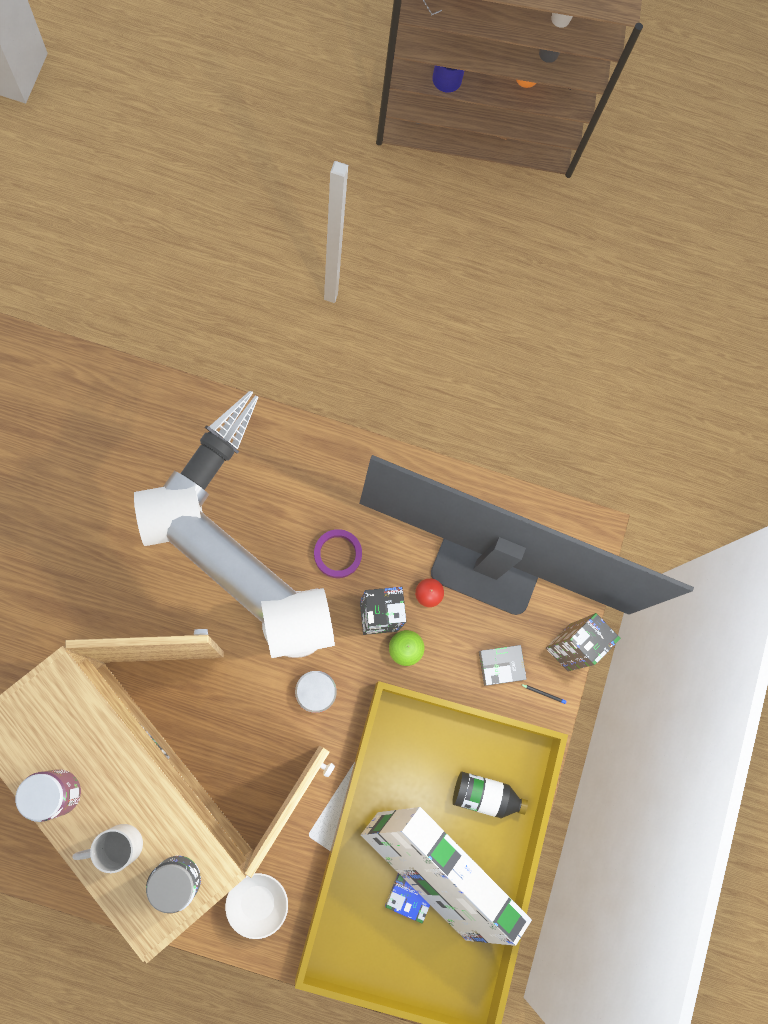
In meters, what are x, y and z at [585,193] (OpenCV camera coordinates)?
(0.627, -0.991, 3.340)

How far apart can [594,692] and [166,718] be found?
133.2 cm

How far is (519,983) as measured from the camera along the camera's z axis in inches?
112.39

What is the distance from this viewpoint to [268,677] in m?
2.230

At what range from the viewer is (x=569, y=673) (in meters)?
2.278

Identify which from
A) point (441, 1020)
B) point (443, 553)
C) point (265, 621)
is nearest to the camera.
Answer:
point (265, 621)

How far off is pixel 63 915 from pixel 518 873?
51.66 inches

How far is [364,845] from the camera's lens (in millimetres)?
2174

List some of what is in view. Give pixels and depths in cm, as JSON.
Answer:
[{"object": "monitor", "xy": [506, 546], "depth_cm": 203.7}]

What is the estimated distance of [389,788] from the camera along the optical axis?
220.0cm

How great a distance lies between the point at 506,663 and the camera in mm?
2244

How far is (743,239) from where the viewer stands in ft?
10.987

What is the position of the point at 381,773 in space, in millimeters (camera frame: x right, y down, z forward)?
(-5, 537, 2205)

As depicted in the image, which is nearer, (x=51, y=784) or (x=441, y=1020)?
(x=51, y=784)

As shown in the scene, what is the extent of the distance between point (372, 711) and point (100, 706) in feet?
1.869

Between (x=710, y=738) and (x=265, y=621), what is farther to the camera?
(x=710, y=738)

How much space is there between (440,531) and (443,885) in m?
0.684

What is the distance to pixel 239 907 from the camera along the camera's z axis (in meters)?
2.128
